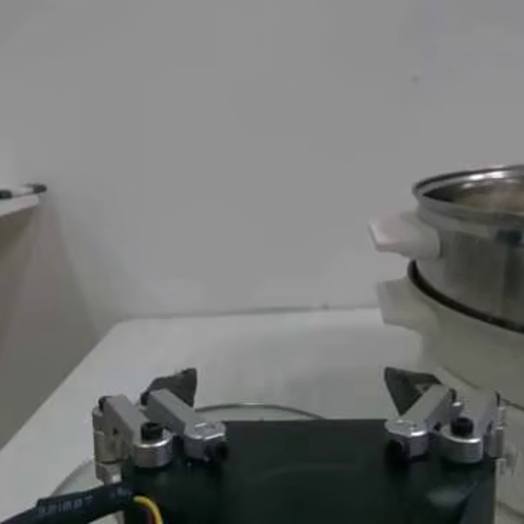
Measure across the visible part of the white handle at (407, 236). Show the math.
Real size ≈ 4.7 cm
Edge pixels: (372, 236), (437, 236)
Size in the image = 437 - 372 = 65 px
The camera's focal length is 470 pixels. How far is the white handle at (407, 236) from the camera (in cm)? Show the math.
Depth = focal length · real size / size in the image = 470 · 4.7 / 65 = 34.0 cm
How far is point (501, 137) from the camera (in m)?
0.641
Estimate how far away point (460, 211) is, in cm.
30.6
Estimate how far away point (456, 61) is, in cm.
61.8
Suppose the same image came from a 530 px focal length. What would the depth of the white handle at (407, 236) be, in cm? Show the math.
Depth = focal length · real size / size in the image = 530 · 4.7 / 65 = 38.3 cm
